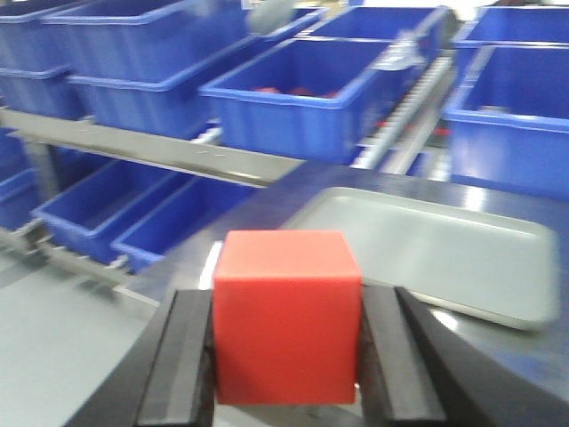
- Range to the deep blue bin near <316, 128> in m? A rough figure will do. Answer in JSON.
- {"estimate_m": 0.92}
- Range to the red block in m? A rough figure will do. Answer in JSON.
- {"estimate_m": 0.10}
- Range to the grey tray in m? A rough figure will do. Answer in JSON.
- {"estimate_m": 0.57}
- Does the red block fit in 0.01 m of space side to side? Answer in JSON.
- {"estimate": false}
